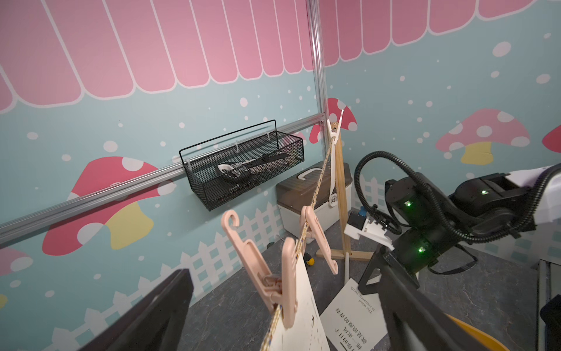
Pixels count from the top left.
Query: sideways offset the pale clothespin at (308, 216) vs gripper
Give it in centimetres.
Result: right 2.4
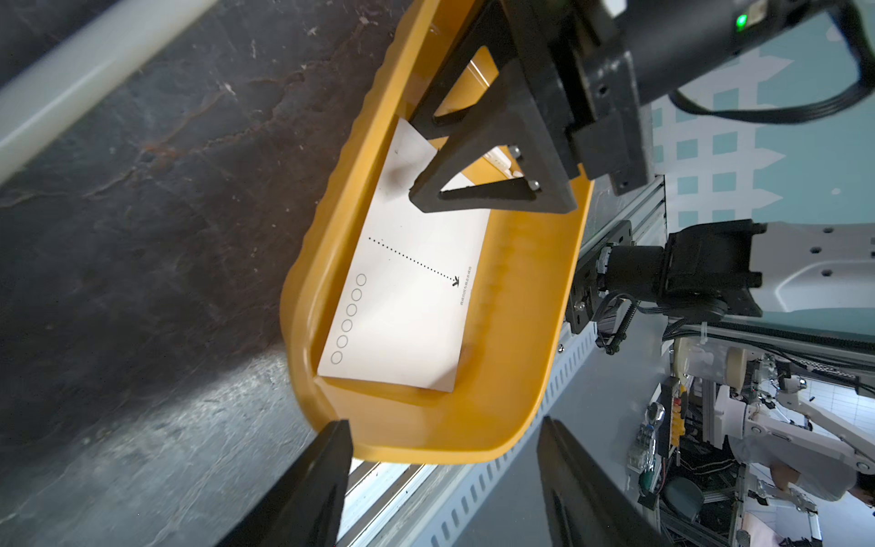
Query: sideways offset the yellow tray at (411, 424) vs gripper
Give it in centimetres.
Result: left 1.5
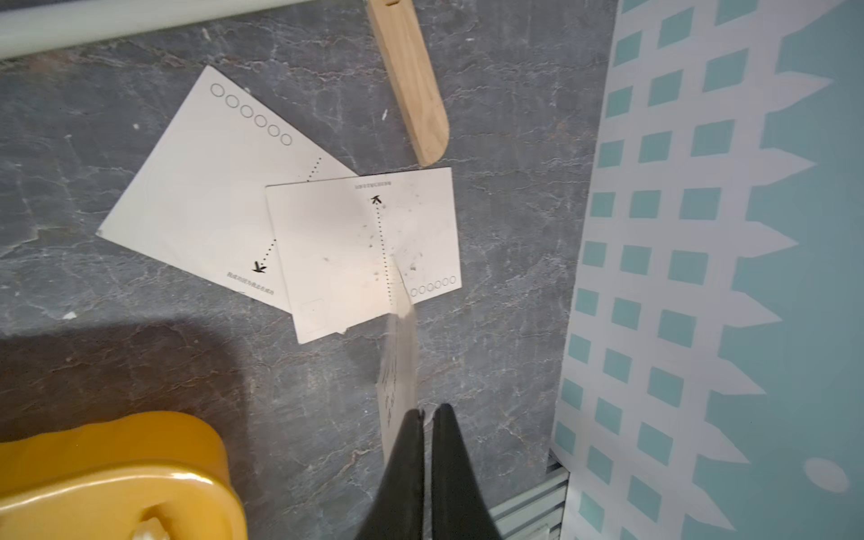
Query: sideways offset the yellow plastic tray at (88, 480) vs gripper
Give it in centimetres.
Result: left 13.1
